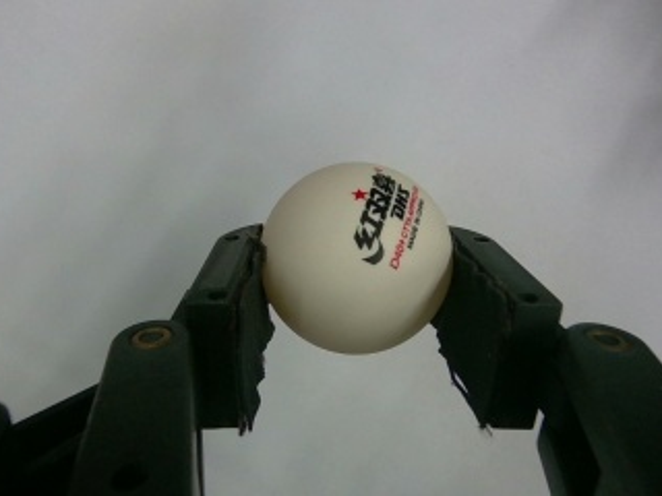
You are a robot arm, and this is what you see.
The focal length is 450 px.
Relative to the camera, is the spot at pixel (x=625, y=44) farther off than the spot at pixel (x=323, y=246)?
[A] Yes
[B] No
A
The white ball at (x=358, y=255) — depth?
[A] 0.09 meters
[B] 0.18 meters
A
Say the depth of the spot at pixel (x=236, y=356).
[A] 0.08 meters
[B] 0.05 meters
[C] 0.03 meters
A
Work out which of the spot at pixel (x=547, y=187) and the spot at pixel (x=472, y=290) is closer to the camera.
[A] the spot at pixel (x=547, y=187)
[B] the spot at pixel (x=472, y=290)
B
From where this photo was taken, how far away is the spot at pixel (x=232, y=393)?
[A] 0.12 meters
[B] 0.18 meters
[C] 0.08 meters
C
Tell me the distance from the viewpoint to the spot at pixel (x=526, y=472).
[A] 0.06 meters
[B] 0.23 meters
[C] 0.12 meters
B
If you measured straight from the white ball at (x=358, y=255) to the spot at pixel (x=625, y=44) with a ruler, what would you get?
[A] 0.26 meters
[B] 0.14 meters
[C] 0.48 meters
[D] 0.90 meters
A
